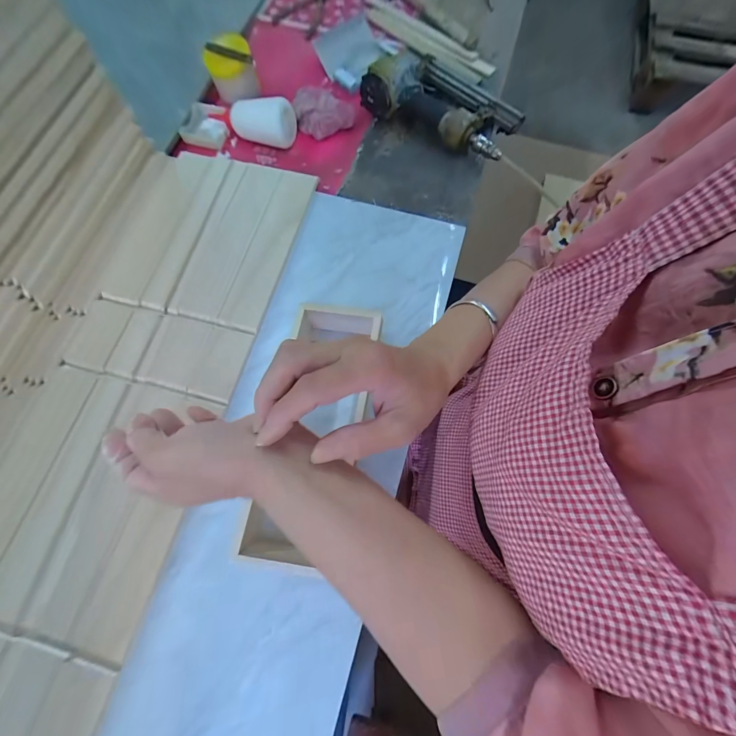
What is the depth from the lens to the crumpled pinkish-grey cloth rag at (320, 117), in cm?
55.0
